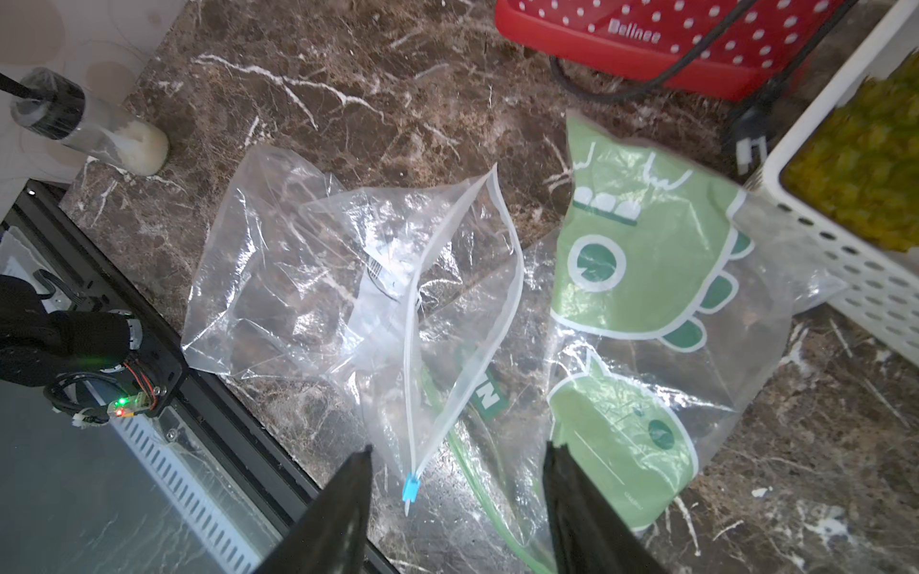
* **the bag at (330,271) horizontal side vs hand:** Left.
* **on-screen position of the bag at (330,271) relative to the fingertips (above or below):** Above.
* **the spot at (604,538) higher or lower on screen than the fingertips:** Lower.
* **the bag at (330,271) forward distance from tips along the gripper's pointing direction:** 10.4 inches.
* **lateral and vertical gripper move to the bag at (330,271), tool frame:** Left: 5.7 inches / down: 2.4 inches.
